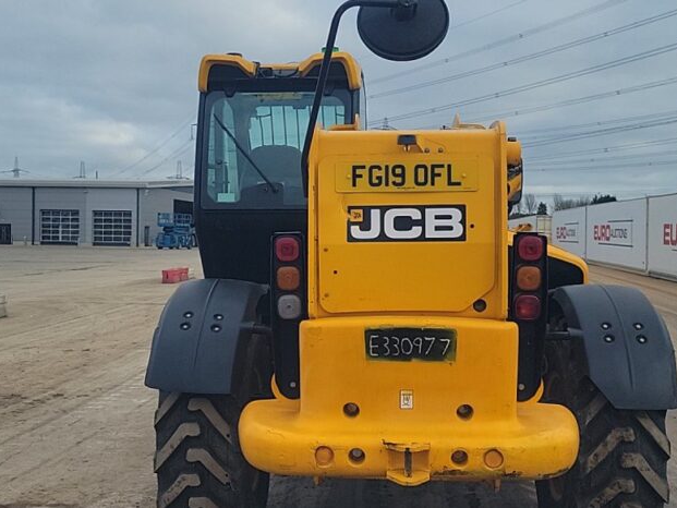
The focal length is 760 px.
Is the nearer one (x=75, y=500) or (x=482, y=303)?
(x=482, y=303)

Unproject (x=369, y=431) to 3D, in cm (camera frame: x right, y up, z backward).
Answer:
(14, -83, -355)

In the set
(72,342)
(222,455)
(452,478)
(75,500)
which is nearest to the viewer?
(452,478)

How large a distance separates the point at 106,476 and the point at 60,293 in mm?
16711

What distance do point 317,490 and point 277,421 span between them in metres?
1.82

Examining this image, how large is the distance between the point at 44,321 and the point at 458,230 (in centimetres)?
1295

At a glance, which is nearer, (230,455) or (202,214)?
(230,455)

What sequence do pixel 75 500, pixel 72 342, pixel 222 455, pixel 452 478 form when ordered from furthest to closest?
1. pixel 72 342
2. pixel 75 500
3. pixel 222 455
4. pixel 452 478

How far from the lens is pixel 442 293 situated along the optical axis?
371 cm

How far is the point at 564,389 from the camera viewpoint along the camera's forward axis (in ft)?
13.7

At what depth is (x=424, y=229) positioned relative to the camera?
3733mm

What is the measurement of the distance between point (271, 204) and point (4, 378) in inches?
213

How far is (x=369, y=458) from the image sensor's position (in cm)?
340

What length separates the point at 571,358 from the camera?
4.08 m

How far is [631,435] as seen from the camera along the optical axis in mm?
3792

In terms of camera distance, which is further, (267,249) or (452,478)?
(267,249)

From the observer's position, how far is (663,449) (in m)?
3.78

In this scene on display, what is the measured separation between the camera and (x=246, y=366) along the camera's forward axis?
4.18 meters

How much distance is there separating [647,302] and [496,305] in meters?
0.97

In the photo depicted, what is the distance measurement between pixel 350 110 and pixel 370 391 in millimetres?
2603

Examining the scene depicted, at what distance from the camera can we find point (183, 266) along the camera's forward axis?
36.0 metres

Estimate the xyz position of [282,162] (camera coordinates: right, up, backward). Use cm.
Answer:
(-40, 66, -551)

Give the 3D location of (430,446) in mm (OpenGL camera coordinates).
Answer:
(408, -857, -3382)
